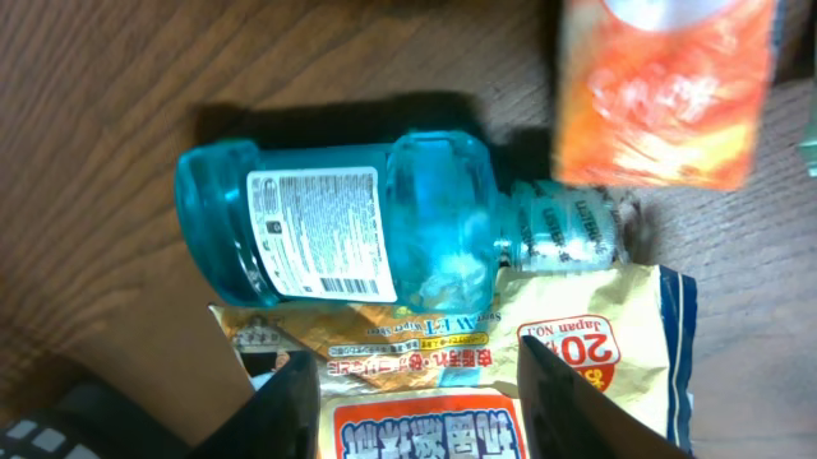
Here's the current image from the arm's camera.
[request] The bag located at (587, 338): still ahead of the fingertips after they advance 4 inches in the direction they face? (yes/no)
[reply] no
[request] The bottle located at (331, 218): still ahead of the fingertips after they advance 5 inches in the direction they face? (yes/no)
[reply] no
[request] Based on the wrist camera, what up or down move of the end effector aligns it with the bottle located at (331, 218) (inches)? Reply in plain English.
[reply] 0.6 inches up.
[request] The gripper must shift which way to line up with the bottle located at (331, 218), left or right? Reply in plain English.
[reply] The answer is left.
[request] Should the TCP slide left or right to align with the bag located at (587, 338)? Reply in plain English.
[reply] Pretty sure it's right.
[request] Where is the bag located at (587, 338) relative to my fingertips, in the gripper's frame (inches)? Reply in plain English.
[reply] It's 2.5 inches right, 1.0 inches down and 1.7 inches forward.
